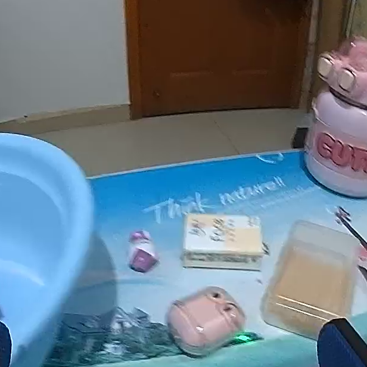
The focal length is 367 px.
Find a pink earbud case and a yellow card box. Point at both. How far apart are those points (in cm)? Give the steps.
Pink earbud case: at (205, 319), depth ≈ 22.1 cm
Yellow card box: at (223, 240), depth ≈ 28.5 cm
Offset in the image plane ≈ 4.9 cm
Depth offset = 28.5 − 22.1 = 6.4 cm
Distance = √(offset in the image plane² + depth offset²) = √(4.9² + 6.4²) = 8.1 cm
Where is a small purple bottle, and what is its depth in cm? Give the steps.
Pixel: (142, 251)
Edge pixels: (143, 230), (143, 273)
Size in pixels = 273 − 230 = 43 px
True size ≈ 3.6 cm
Distance from the camera = focal length × true size / size in pixels = 367 × 3.6 / 43 = 30.7 cm
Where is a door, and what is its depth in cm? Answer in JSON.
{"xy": [194, 34], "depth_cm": 150.1}
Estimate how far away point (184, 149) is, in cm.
151.6
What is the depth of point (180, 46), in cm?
152.7
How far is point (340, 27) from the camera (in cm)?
133.5
